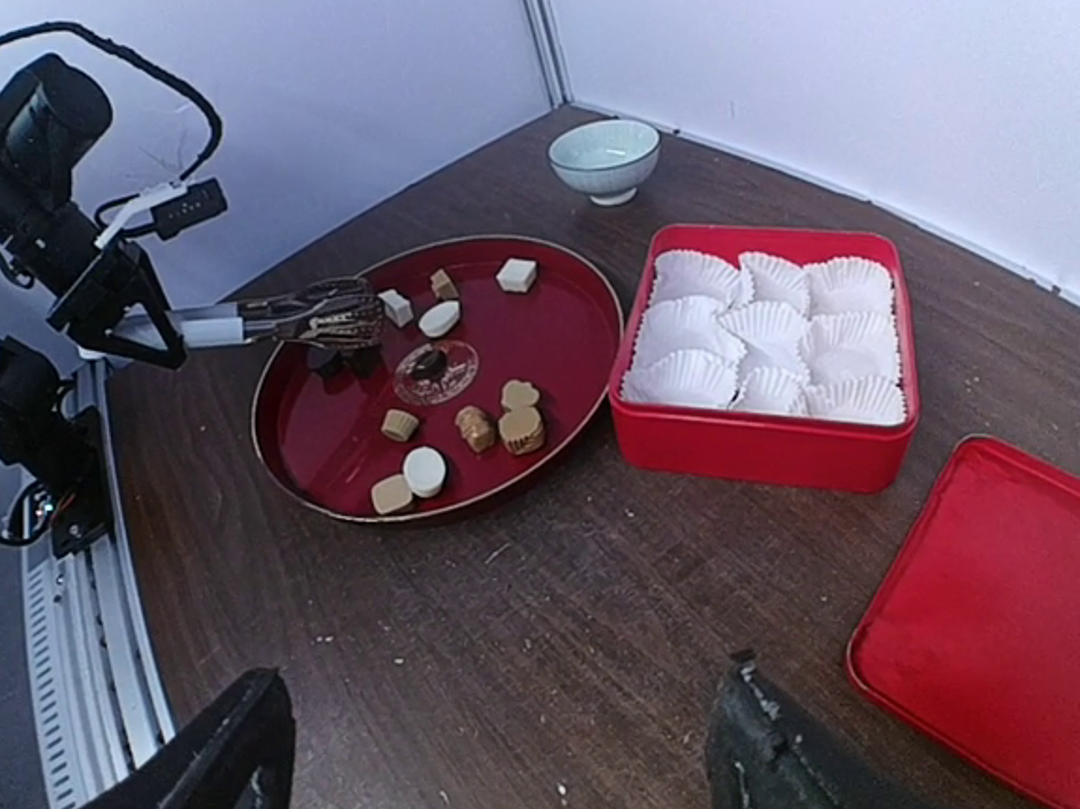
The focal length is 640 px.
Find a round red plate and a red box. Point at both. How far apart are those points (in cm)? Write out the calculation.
Round red plate: pixel (551, 338), depth ~ 49.3 cm
Red box: pixel (663, 438), depth ~ 36.0 cm
Offset across the image ~ 8.2 cm
Depth offset = 49.3 - 36.0 = 13.3 cm
Distance = sqrt(offset across the image**2 + depth offset**2) = sqrt(8.2**2 + 13.3**2) = 15.6 cm
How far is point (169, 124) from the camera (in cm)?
61.7
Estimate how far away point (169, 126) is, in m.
0.618
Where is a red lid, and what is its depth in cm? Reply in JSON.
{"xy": [964, 644], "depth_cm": 24.3}
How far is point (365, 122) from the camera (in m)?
0.742
